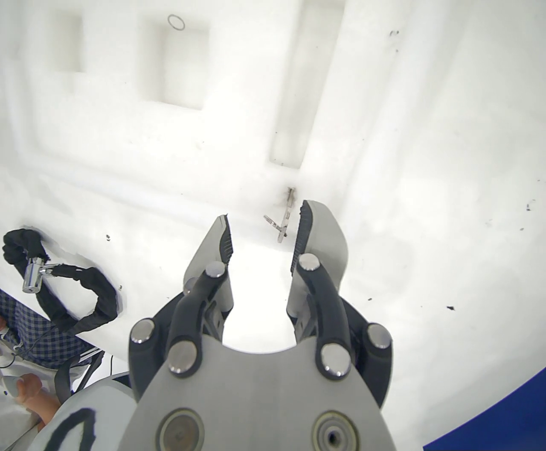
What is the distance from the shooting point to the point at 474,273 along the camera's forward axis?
6.47 inches

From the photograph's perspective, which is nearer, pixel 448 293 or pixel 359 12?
pixel 359 12

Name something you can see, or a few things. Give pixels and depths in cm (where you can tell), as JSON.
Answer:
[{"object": "keys", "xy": [281, 233], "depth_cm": 19.0}, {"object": "small wire ring", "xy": [175, 21]}]

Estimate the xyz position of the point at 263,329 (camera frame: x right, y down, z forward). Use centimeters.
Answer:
(-0.4, 13.9, 24.8)

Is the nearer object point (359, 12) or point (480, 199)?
point (359, 12)

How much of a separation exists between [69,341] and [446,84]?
1031 millimetres

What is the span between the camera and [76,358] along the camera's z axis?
0.60m

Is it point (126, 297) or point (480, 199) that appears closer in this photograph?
point (480, 199)

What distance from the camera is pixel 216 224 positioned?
113mm

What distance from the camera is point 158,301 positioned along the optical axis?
271 millimetres

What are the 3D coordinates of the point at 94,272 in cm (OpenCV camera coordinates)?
(-23.3, 7.5, 26.3)

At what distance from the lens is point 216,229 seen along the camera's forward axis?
11.0 cm

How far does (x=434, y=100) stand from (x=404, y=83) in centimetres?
3.2

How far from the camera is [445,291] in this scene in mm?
177

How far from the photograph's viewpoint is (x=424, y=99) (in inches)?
4.98

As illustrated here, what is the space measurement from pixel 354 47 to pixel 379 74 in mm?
22

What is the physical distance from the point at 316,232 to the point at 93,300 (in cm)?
38.7

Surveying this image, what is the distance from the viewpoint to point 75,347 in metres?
0.63
